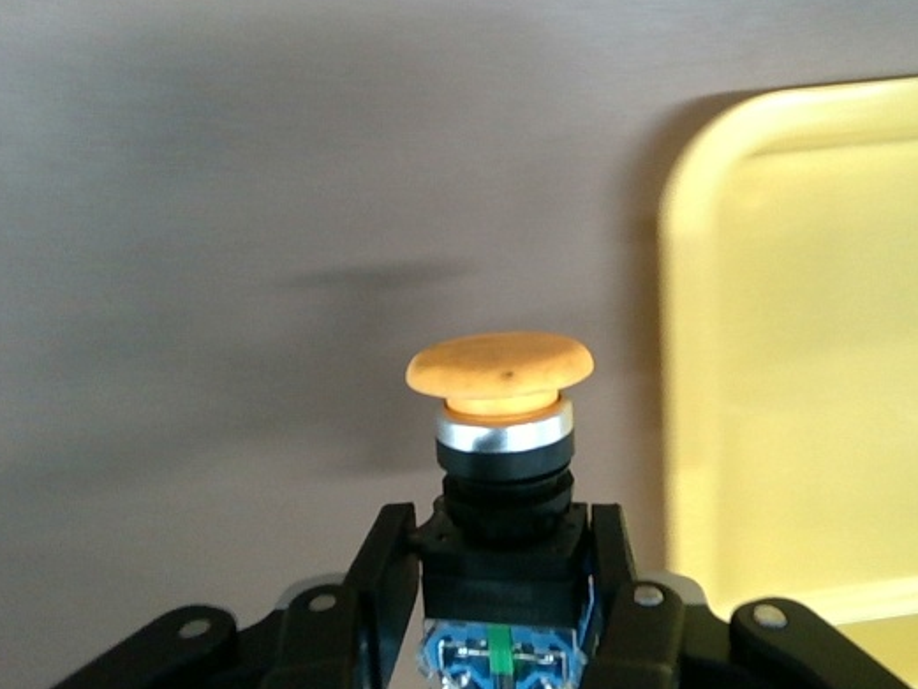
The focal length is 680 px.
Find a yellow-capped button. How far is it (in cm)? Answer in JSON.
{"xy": [504, 374], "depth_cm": 12.9}
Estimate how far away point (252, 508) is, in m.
0.260
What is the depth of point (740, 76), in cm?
21.8
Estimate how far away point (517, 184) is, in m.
0.224
